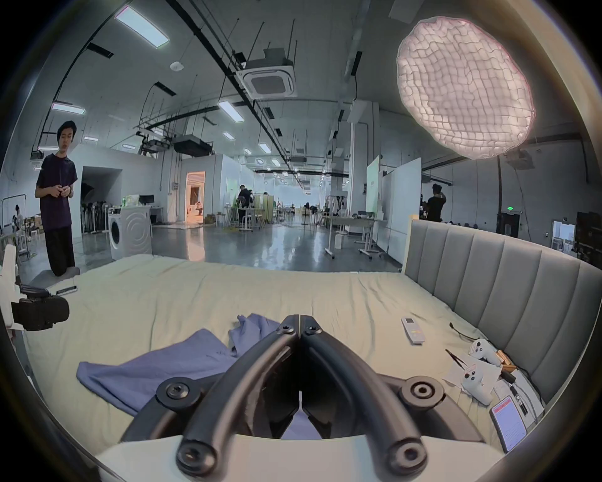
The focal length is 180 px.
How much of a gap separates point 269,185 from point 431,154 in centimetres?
742.7

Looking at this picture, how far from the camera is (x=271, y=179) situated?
23.143 feet

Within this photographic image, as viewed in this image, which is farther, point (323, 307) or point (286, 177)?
point (286, 177)

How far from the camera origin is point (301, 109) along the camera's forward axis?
18.604 feet

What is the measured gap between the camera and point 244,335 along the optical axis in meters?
0.427

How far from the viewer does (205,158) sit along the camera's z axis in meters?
6.298

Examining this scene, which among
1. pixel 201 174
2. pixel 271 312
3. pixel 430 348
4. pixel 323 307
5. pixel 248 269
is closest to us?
pixel 430 348

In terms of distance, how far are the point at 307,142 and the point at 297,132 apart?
2.239 feet

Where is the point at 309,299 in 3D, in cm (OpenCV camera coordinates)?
(3.3, 23.8, 70.4)

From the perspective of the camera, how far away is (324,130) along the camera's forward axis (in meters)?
6.582

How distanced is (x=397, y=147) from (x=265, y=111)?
18.249ft

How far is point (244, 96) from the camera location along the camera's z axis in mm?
3255

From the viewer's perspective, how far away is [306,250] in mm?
3625

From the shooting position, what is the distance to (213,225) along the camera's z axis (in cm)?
630.2

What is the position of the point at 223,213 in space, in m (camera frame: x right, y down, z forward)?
(-2.961, -1.041, 6.291)

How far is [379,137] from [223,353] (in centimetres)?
683.6

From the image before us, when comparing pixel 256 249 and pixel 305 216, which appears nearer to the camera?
pixel 256 249

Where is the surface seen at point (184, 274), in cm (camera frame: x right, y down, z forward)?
(-62.1, 17.8, 80.8)

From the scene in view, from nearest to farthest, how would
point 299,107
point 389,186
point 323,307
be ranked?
1. point 323,307
2. point 389,186
3. point 299,107

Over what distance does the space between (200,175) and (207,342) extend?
26.186 ft

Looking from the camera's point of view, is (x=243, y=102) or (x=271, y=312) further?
(x=243, y=102)

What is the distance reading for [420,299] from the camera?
2.181 ft

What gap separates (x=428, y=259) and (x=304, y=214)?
624.1 cm
